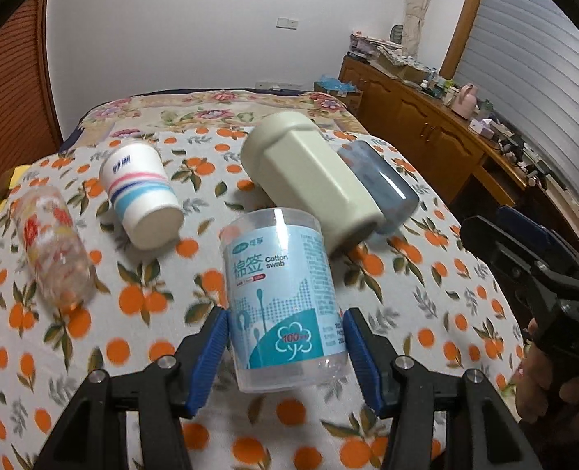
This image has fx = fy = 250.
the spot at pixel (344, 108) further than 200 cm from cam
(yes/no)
No
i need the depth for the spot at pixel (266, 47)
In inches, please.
65.2 in
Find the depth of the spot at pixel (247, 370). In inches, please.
3.7 in
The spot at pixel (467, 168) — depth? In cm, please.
109.2 cm
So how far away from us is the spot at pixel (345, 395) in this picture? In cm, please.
15.8 cm
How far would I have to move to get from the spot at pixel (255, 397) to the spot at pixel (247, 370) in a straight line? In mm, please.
75 mm
